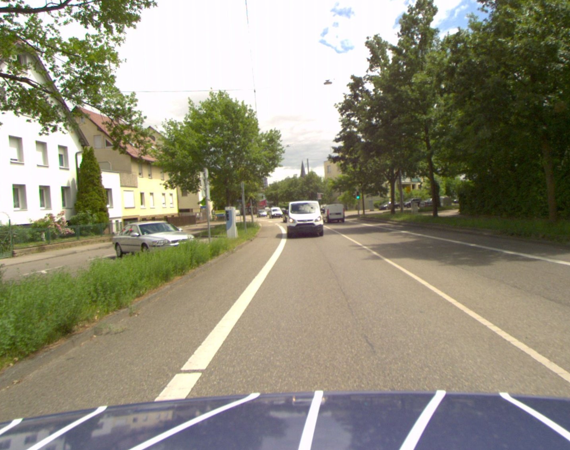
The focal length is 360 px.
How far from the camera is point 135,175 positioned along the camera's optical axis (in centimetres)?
3585

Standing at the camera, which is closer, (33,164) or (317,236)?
(317,236)

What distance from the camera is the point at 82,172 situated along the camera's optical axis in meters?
27.7

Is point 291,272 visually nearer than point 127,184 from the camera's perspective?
Yes

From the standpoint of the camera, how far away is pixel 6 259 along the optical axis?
19494 mm

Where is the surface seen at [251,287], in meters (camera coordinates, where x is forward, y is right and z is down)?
(7.95, -0.67, 1.34)

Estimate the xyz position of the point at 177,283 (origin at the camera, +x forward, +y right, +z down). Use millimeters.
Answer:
(8359, -2322, 1287)

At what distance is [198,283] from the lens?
8785 mm

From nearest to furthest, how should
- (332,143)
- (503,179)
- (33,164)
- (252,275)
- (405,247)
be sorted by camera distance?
(252,275) < (405,247) < (503,179) < (33,164) < (332,143)

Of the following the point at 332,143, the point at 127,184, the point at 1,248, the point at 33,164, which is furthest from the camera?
the point at 332,143

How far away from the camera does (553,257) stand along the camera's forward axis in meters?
9.50

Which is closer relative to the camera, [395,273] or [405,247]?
[395,273]

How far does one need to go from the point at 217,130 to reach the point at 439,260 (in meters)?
18.9

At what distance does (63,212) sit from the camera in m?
25.3

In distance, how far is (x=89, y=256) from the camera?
19744 millimetres

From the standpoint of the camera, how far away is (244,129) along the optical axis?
85.0 feet

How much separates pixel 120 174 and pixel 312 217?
21.8m

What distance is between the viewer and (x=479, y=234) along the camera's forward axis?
50.3 ft

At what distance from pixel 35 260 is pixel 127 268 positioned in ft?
47.4

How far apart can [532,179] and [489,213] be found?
226 inches

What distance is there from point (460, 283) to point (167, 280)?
20.1 ft

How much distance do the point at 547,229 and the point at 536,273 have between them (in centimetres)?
583

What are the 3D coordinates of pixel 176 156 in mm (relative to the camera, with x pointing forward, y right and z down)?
(28922, -8257, -5354)
